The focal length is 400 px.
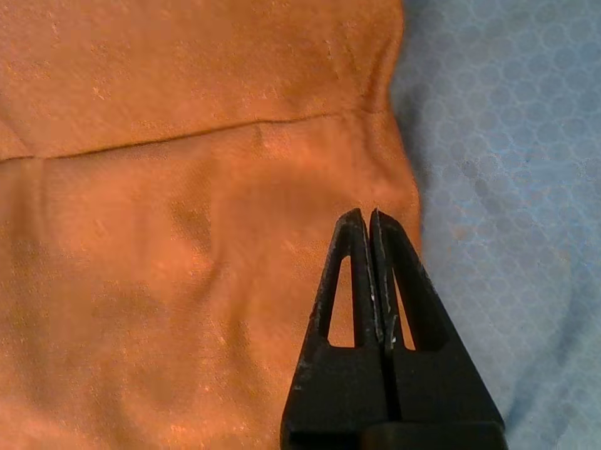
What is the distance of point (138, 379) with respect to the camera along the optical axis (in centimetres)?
16.6

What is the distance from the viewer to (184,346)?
0.525 feet

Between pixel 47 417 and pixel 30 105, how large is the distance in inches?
4.77

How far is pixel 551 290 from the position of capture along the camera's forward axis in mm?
141

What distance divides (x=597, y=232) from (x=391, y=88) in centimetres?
8.7

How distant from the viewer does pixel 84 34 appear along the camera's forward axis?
0.437 ft

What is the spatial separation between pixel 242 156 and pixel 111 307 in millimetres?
82

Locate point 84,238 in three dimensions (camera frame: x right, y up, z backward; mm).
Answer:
(-82, -5, -160)

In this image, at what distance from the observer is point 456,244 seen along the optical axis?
0.476ft

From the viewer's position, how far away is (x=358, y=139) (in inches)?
5.09

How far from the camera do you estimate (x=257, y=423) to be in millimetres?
156

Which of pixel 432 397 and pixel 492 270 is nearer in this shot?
pixel 432 397

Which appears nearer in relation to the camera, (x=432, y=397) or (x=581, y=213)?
(x=432, y=397)

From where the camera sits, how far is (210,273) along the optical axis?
0.15 m

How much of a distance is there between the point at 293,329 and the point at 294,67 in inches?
3.55

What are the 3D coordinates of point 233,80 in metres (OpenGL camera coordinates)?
(-0.021, 0.047, -0.133)
